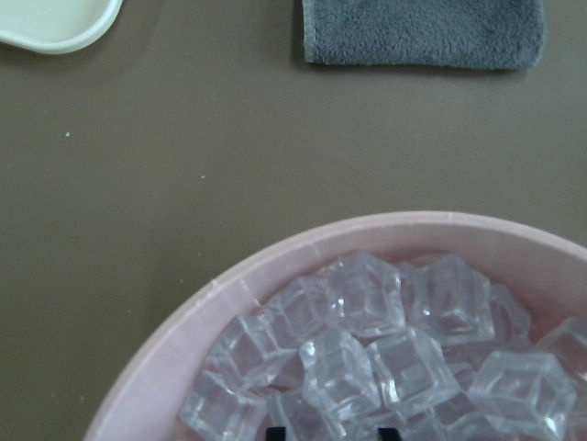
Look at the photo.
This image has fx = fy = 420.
(1) Relative to where the pink bowl seen at (543,266) is in the frame, is the ice seen at (339,383) up or down?
Solution: Down
(2) Is the ice seen at (339,383) over 1 centimeter across? Yes or no?
Solution: Yes
(3) Is the pink bowl seen at (543,266) to the right of the ice seen at (339,383) or to the left of it, in the image?
Solution: Right
